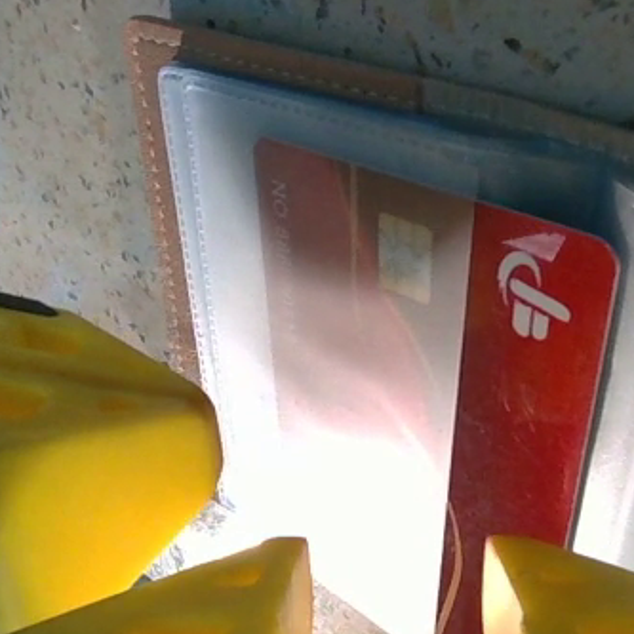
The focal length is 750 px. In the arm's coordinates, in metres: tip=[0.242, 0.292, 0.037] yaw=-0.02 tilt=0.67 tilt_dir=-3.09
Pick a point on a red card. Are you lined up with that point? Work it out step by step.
Red card: pixel (526, 404)
Going straight down, the gripper lands at: (473, 495)
Offset right in the picture ≈ 0.007 m
Offset up in the picture ≈ 0.019 m
Picture right, in the arm's axes = (cos(yaw), sin(yaw)) = (cos(-0.02), sin(-0.02)) = (1.000, -0.020)
Picture up, in the arm's axes = (-sin(yaw), cos(yaw)) = (0.020, 1.000)
Move = offset right × picture right + offset up × picture up = 0.007 × (1.000, -0.020) + 0.019 × (0.020, 1.000) = (0.007, 0.019) m
Target = tip + move = (0.242, 0.292) + (0.007, 0.019) = (0.249, 0.311) m
Length of the move = √(0.007² + 0.019²) = 0.02025 m
Lined up (within 0.02 m)? 0.02025 ≥ 0.02, so no
